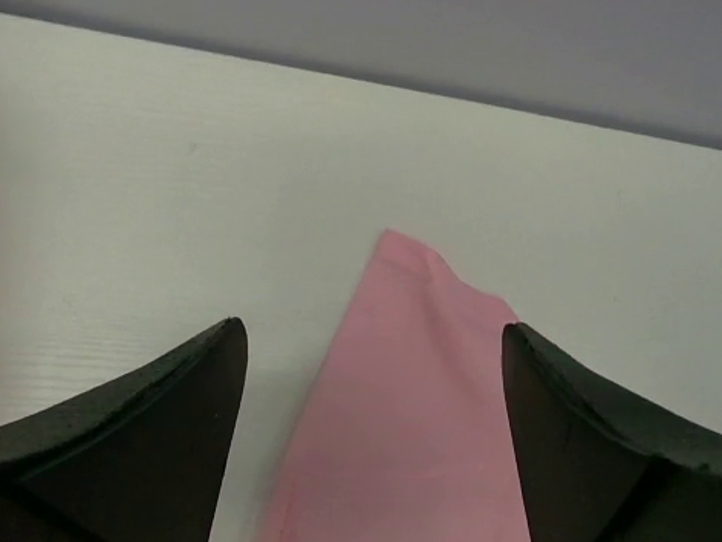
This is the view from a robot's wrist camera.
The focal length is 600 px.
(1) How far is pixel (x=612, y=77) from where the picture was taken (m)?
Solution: About 0.313 m.
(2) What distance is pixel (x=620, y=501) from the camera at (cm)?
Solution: About 7.0 cm.
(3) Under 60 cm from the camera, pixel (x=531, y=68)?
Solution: Yes.
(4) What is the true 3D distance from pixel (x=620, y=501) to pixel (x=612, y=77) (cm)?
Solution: About 29.5 cm.
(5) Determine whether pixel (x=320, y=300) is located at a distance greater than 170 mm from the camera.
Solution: Yes.
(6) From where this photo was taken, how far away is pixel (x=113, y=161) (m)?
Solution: About 0.292 m.
